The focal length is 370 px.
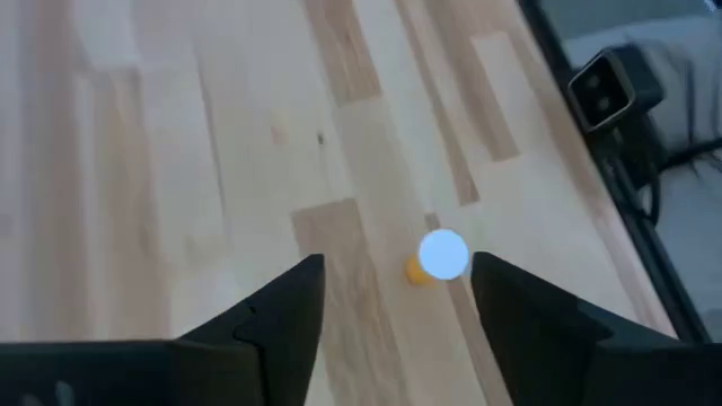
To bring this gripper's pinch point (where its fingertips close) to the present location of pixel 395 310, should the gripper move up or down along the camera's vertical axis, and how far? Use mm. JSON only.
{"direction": "down", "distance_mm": 49}

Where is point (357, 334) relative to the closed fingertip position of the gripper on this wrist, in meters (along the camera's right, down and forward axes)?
(-0.015, 0.063, 0.124)

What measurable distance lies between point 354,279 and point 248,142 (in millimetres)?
125

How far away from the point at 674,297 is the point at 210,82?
14.64 inches

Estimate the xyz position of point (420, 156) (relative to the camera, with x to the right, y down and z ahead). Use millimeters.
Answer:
(41, -38, 272)

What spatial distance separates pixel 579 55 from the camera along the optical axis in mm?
306

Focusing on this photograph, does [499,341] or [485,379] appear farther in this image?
[485,379]

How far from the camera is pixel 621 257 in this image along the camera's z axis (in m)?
0.260

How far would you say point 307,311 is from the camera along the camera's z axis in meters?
0.084

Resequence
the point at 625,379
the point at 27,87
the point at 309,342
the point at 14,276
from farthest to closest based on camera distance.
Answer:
the point at 27,87 → the point at 14,276 → the point at 309,342 → the point at 625,379

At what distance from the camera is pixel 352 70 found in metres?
0.290

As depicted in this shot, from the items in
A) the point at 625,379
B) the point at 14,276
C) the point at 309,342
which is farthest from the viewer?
the point at 14,276

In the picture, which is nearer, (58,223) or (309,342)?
(309,342)

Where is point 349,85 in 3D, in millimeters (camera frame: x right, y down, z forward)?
(-12, -95, 286)

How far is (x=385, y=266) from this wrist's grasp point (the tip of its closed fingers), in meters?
0.139

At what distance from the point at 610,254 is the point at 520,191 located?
7.7 centimetres

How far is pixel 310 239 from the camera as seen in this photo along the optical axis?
249 millimetres

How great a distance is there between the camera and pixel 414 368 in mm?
230

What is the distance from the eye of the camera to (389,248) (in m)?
0.251

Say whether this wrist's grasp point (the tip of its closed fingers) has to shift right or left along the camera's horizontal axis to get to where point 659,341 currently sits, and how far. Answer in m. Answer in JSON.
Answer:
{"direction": "right", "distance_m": 0.037}

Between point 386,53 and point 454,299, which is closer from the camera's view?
point 454,299

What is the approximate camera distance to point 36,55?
10.85 inches

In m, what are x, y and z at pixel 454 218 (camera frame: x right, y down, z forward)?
(0.064, 0.008, 0.260)

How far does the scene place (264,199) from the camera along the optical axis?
0.255 m

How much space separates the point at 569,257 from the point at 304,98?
0.227m

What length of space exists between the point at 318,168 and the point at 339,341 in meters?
0.119

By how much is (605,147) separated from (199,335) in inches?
12.10
